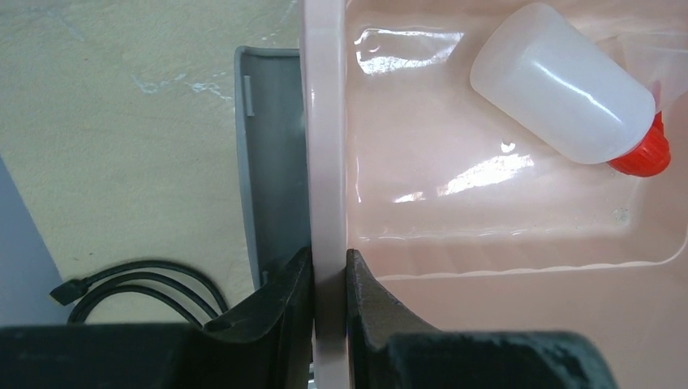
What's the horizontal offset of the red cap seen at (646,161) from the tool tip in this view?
Approximately 0.198 metres to the right.
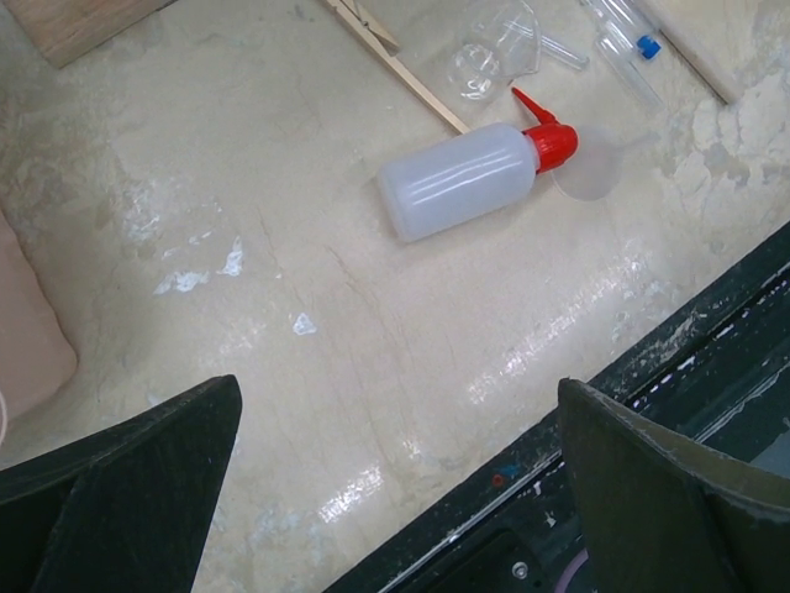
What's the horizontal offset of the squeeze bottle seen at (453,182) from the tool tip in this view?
Approximately 0.028 metres to the right.
